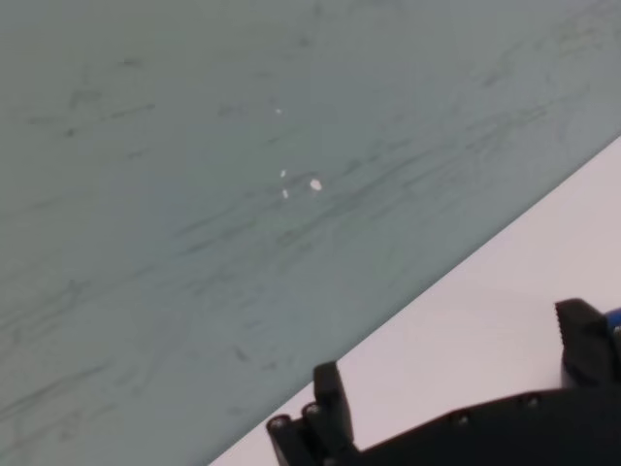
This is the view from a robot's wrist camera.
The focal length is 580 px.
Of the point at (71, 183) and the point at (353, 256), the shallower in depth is the point at (71, 183).
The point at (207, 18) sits 36 cm from the camera.
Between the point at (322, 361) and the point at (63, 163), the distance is 22 cm.
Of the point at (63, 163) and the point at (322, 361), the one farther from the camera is the point at (322, 361).
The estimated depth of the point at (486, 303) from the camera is 43 cm.
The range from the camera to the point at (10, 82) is 30 cm.
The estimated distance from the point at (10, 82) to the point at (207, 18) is 12 cm.
